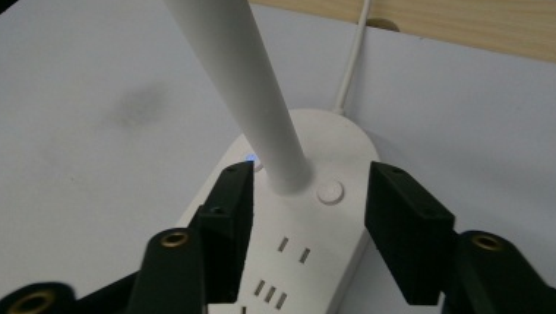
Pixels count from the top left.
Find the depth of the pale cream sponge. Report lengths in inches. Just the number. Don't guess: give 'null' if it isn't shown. null
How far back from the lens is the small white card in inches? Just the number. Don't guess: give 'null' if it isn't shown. null
I need the actual distance from the straight stem at (240, 75) to the surface at (325, 28), not the on-screen one. Report lengths in inches. Just the number. Don't guess: give 'null' if it isn't shown. 8.0
